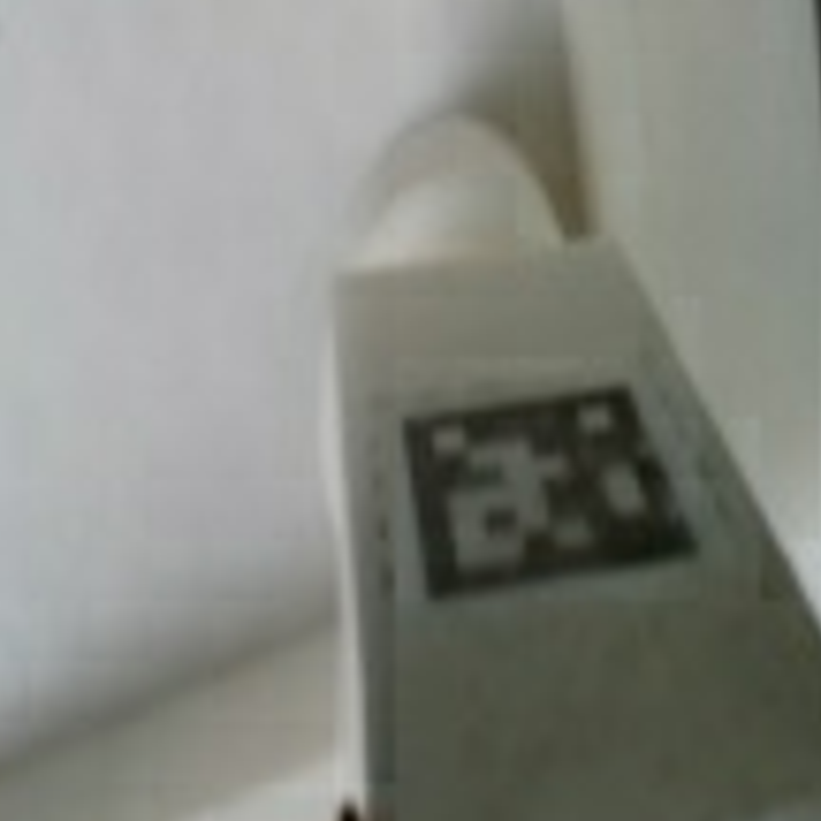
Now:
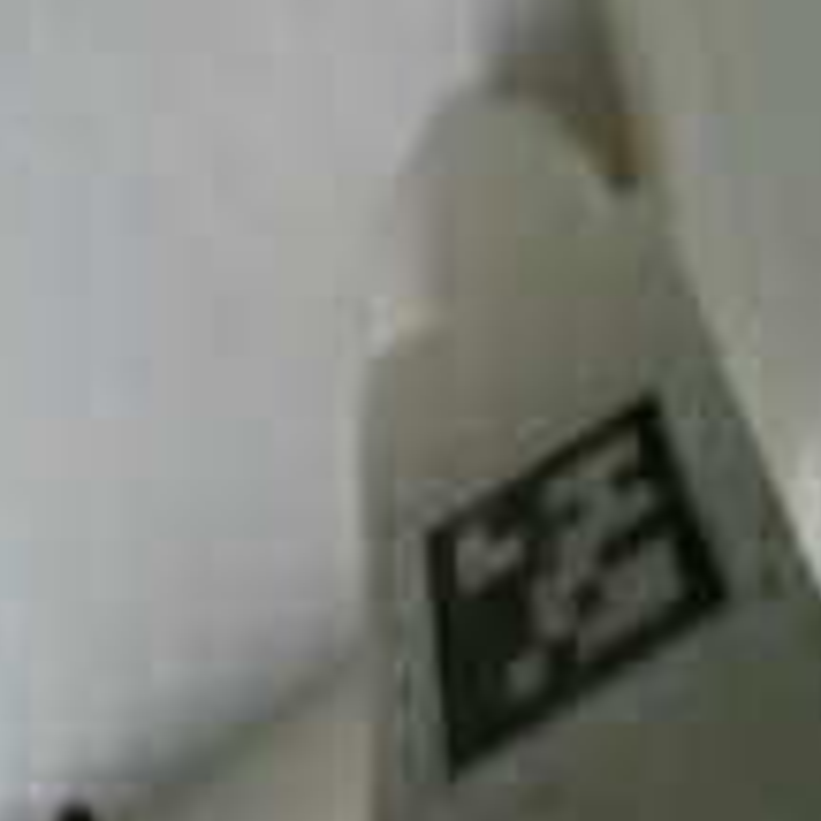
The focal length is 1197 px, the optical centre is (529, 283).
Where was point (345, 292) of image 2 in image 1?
[312, 273]
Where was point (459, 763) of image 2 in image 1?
moved
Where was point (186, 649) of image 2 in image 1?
[140, 580]
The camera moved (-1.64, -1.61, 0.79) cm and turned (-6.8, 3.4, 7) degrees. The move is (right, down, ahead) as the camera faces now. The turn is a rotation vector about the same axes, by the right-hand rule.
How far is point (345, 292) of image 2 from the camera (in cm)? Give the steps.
Match in image 1: (312, 273)
Lens distortion: small
With the camera's turn undone = (312, 273) rotated by (6.8, -3.4, -7) degrees = (228, 161)
Parallax in y = 161 - 292 = -131 px
Pixels from centre = 161 - 283 = -122 px
Depth = (focal length * move down - pixels from centre * move ahead) / parallax = (1197 * (-1.61) - (-122) * 0.79) / (-131) = (-1927.17 - (-96.38)) / (-131) = -1830.79 / (-131) = 14.0 cm
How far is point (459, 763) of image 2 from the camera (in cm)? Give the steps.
Match in image 1: it moved, so can't triangulate
Depth ≈ 8.0 cm
